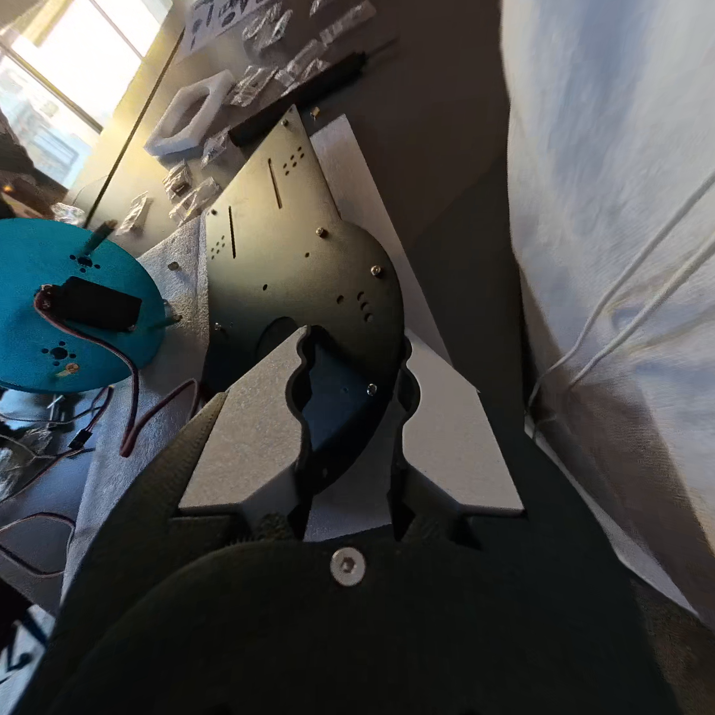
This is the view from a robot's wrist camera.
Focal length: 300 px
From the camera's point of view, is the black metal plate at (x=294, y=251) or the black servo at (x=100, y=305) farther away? The black servo.
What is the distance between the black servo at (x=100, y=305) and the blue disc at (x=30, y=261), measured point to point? 5.0 cm.
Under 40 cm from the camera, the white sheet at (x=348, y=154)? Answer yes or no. Yes.
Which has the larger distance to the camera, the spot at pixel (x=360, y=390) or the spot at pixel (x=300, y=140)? The spot at pixel (x=300, y=140).
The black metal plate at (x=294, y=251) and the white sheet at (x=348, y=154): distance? 12.9 cm.
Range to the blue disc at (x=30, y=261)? 19.7 cm.
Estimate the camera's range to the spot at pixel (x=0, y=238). 18.7 cm.
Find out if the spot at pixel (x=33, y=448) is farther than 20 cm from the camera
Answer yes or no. Yes.
